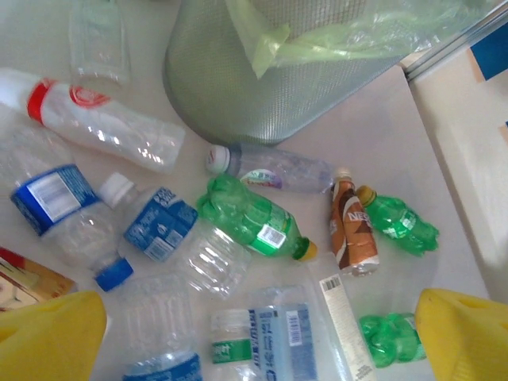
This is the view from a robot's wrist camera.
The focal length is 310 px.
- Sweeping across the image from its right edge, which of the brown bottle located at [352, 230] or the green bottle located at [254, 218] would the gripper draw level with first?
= the brown bottle
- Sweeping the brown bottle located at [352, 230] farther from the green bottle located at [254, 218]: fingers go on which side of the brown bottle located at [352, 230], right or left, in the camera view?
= left
